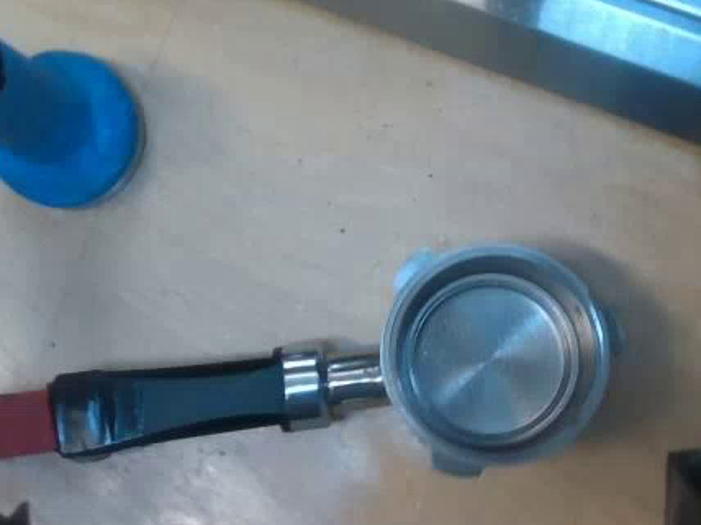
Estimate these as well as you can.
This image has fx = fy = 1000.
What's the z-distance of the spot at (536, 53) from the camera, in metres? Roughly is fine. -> It's about 0.27 m away.
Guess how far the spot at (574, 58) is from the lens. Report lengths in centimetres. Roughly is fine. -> The camera is 27 cm from the spot at (574, 58).
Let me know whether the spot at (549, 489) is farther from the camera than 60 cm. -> No.
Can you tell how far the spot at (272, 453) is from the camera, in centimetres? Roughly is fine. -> About 31 cm from the camera.
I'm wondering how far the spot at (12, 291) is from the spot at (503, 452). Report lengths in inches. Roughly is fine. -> It's about 7 in.
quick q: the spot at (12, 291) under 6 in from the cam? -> No.
